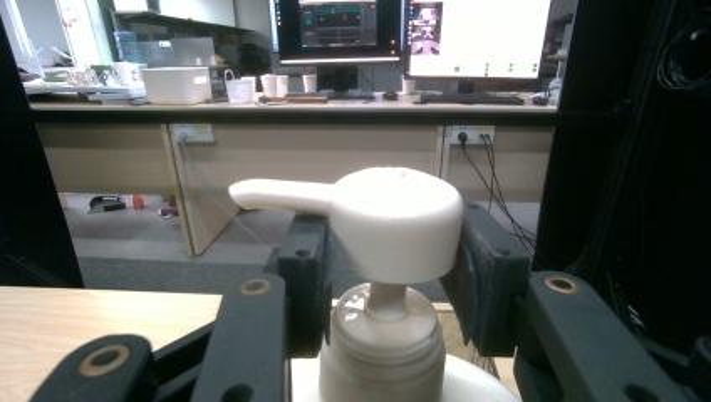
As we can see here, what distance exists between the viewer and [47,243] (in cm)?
125.6

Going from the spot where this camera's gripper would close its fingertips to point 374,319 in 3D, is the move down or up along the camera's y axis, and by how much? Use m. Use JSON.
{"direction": "down", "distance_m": 0.023}

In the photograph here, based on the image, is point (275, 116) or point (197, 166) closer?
point (275, 116)

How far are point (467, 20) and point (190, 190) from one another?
1506mm

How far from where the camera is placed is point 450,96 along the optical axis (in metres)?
1.736

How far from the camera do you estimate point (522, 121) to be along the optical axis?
3.525ft

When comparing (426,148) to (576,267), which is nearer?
(576,267)

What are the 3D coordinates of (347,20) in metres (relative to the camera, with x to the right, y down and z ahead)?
(-0.034, -0.874, 1.760)

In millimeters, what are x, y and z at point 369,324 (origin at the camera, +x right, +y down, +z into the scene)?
(4, 31, 92)

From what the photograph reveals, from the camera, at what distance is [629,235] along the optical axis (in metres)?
1.113

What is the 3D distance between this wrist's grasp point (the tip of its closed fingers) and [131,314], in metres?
0.502

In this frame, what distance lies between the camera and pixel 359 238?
0.082m

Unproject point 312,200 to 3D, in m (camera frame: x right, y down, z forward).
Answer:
(-0.010, 0.000, 0.090)

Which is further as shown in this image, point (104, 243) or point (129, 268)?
point (104, 243)

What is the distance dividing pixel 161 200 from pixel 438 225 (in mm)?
2768

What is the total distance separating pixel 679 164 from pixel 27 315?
1429mm

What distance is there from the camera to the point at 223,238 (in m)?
2.052

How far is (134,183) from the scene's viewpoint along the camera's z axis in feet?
5.675

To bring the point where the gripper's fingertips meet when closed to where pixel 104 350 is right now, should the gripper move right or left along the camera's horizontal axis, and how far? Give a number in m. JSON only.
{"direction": "left", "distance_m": 0.047}

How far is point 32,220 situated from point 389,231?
158.4cm

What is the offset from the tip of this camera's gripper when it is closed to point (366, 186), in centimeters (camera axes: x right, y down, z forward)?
(-0.6, -1.0, -2.3)

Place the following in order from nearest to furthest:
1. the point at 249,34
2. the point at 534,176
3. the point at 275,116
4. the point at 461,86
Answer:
1. the point at 275,116
2. the point at 534,176
3. the point at 461,86
4. the point at 249,34

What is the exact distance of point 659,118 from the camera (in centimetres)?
97.1

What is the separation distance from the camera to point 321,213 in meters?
0.091

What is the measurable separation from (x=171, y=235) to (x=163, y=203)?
463 mm

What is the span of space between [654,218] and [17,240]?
81.33 inches

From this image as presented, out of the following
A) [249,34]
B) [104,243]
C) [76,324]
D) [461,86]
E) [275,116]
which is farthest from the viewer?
[249,34]
